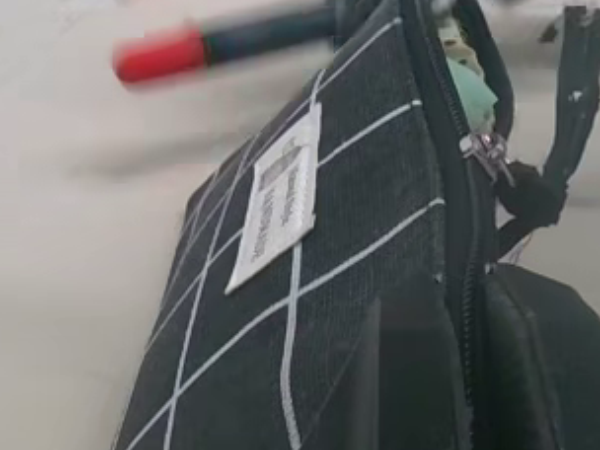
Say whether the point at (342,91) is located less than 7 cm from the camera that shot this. No.
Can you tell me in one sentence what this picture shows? A close-up of a dark fabric pouch with white grid lines and a partly open zipper, with a blurry red-tipped dark stick behind it on a pale surface.
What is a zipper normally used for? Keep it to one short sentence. It is used to open and close things like bags and clothing.
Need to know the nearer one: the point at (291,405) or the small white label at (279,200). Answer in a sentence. That would be the point at (291,405).
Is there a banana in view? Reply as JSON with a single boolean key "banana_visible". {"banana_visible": false}
